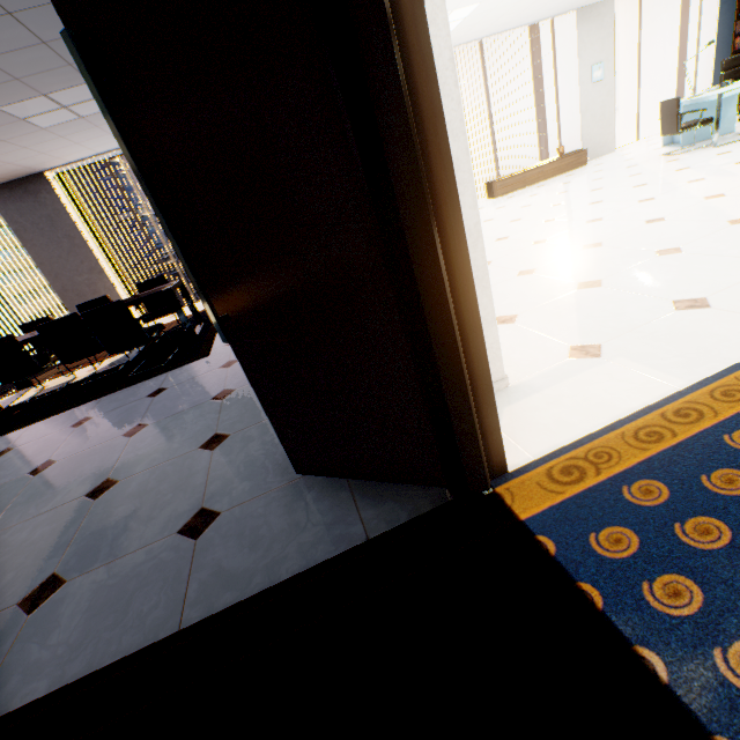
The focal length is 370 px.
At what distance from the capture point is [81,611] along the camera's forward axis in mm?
1559

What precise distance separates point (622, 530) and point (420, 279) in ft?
3.33

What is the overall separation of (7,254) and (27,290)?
19.5ft

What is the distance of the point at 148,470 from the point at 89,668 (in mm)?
1262

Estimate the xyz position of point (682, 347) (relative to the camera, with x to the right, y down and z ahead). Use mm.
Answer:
(1587, -114, 1878)

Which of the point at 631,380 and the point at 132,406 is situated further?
the point at 132,406

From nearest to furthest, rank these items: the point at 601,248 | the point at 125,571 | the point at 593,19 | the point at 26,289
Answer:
the point at 125,571 → the point at 601,248 → the point at 593,19 → the point at 26,289

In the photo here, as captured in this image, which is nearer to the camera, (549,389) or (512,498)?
(512,498)

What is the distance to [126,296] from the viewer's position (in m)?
7.72

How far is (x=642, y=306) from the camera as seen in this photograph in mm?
2342

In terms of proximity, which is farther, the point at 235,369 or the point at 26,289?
the point at 26,289

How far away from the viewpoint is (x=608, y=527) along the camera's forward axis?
119cm

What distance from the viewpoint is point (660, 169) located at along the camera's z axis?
5.80 meters

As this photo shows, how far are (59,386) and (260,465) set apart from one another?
4.89m

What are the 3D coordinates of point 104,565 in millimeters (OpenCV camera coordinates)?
(-1259, 930, 1755)

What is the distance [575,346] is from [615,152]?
10.1 metres

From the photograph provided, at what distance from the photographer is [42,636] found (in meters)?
1.50

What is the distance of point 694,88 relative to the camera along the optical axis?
32.0ft

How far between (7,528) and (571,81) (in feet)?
39.7

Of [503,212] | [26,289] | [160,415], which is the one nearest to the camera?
[160,415]

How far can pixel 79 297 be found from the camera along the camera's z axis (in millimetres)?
7289

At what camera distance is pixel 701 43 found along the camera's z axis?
930cm

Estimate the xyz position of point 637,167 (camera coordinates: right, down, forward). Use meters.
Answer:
(4.74, -3.60, 6.56)
